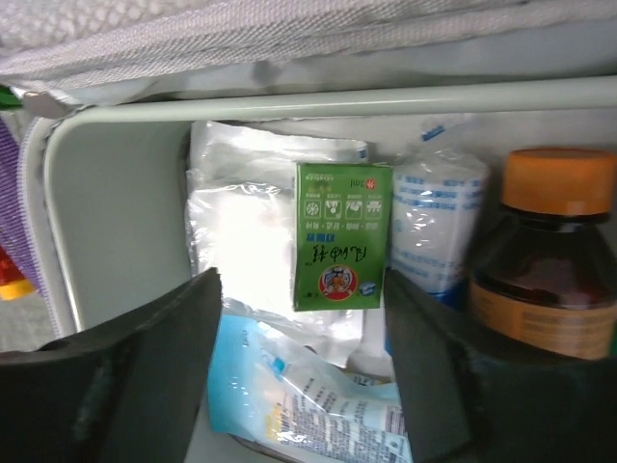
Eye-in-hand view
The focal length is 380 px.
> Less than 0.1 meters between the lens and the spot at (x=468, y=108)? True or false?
True
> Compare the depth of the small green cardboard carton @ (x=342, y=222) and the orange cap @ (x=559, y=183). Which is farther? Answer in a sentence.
From the camera's viewpoint, the farther of the small green cardboard carton @ (x=342, y=222) and the orange cap @ (x=559, y=183) is the small green cardboard carton.
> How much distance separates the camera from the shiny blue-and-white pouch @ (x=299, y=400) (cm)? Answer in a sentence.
From the viewpoint of this photo, the shiny blue-and-white pouch @ (x=299, y=400) is 18.4 centimeters away.
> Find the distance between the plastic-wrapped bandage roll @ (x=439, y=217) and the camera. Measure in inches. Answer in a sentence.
The plastic-wrapped bandage roll @ (x=439, y=217) sits 5.0 inches from the camera.
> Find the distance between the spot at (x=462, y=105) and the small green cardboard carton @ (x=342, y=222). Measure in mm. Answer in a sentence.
Measured point to point, the spot at (x=462, y=105) and the small green cardboard carton @ (x=342, y=222) are 71 millimeters apart.
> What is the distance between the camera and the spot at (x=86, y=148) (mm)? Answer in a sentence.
The spot at (x=86, y=148) has a depth from the camera of 140 millimeters.
